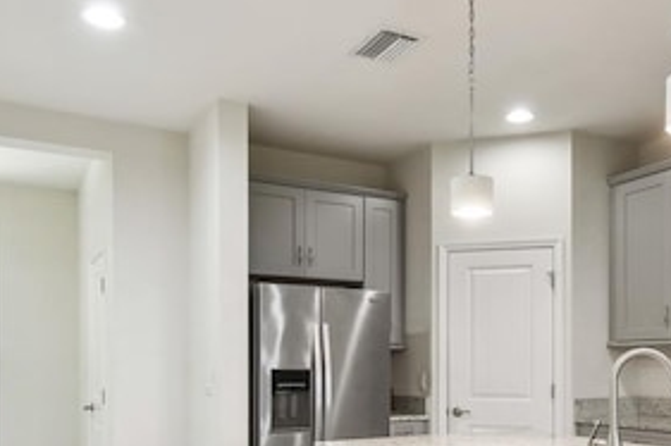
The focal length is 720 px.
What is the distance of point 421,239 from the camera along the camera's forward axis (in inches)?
203

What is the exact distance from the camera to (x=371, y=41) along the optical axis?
3516 mm

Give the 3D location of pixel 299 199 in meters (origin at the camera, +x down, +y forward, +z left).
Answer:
(-0.13, 4.94, 0.22)

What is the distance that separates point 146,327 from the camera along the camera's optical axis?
4592 mm

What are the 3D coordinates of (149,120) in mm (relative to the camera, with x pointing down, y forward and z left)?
(-601, 4722, 1134)

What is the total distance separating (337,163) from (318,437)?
2.20 m

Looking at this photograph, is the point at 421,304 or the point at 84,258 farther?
the point at 84,258

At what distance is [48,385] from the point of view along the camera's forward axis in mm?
6126

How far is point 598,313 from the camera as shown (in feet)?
14.9

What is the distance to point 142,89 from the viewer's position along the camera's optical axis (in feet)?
13.7

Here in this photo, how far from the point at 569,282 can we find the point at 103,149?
119 inches

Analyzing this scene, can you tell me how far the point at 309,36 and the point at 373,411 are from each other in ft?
7.43

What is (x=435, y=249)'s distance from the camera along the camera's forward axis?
488 cm

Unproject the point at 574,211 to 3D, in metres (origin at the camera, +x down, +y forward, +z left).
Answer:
(-0.07, 4.56, -1.54)

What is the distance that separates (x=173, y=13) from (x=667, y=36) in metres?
2.21

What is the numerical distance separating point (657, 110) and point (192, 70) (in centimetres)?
269

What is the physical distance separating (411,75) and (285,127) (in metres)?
1.21

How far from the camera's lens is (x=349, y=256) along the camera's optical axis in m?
5.06

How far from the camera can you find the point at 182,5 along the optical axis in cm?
324

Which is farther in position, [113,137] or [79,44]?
[113,137]

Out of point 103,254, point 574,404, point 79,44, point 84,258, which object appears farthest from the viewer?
point 84,258

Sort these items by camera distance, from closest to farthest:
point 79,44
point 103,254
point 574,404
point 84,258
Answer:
point 79,44 → point 574,404 → point 103,254 → point 84,258

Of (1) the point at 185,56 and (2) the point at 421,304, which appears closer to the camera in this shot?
(1) the point at 185,56
